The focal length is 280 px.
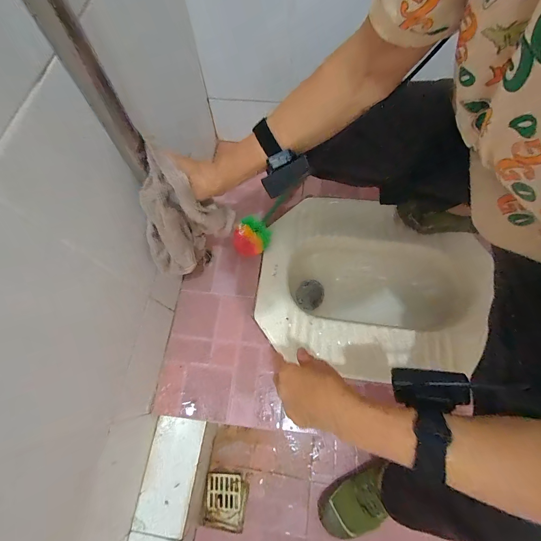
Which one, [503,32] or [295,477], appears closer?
[503,32]

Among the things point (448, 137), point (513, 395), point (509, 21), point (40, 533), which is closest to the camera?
point (509, 21)

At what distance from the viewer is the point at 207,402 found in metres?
0.534

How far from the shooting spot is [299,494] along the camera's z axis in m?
0.634

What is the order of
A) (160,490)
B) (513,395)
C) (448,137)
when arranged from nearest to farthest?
(513,395), (448,137), (160,490)

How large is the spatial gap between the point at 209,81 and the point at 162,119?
5.85 inches

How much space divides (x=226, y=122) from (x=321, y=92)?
18.60 inches

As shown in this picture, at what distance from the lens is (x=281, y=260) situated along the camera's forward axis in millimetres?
644

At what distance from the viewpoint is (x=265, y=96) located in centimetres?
68.1

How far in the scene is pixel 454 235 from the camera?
0.613m

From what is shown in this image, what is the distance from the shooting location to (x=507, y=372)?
13.86 inches

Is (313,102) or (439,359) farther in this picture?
(439,359)

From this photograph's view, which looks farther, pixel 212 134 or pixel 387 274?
pixel 212 134

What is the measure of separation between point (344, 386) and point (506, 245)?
266mm

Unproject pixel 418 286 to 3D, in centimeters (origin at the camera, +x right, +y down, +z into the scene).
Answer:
(34.2, 3.7, 64.1)

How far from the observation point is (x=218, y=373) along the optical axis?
55.7cm

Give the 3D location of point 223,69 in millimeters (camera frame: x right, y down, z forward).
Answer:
(-104, -442, 607)

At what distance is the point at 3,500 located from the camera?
1.992 feet

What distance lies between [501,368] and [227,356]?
443mm

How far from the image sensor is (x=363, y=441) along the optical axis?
26.8 cm

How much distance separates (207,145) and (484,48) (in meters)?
0.718

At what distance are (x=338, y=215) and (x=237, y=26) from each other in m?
0.439

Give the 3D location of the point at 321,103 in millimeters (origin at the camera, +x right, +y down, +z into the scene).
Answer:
(61, -201, 332)
